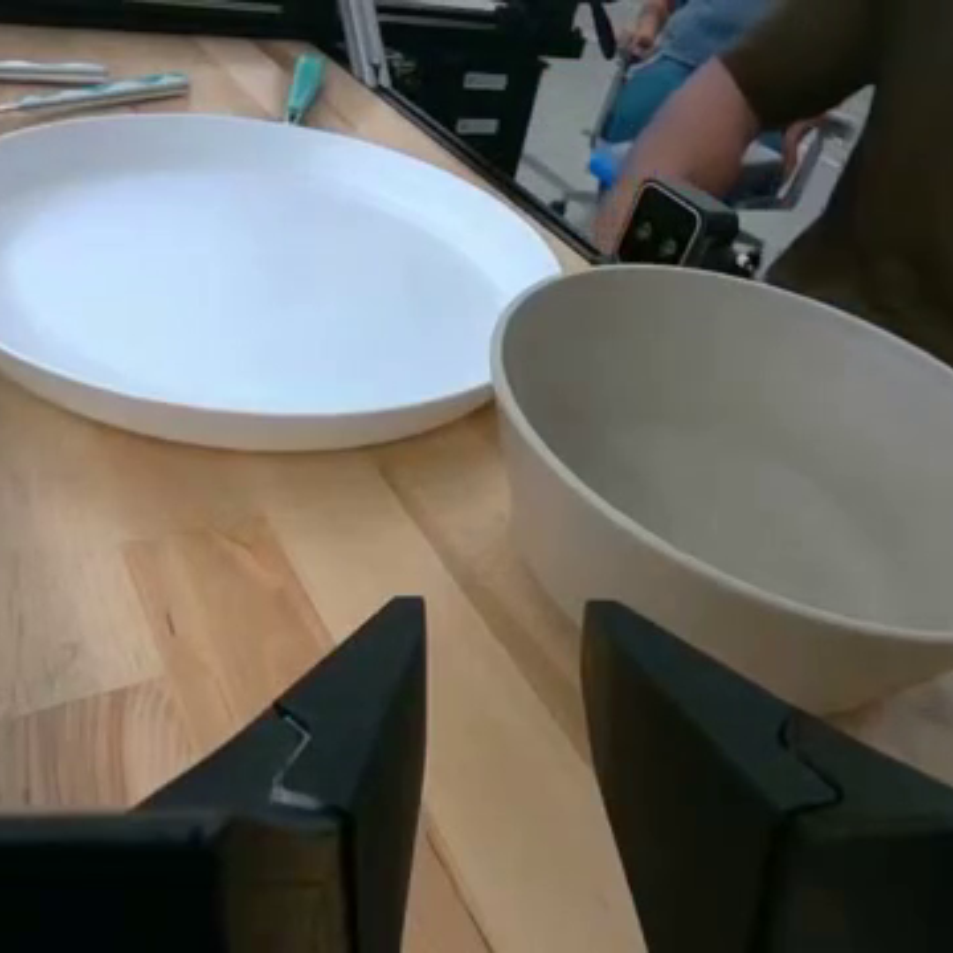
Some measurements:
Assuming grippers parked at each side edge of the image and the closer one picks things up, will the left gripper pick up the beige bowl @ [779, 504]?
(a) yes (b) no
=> (b)
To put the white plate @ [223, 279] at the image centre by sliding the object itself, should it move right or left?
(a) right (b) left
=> (a)
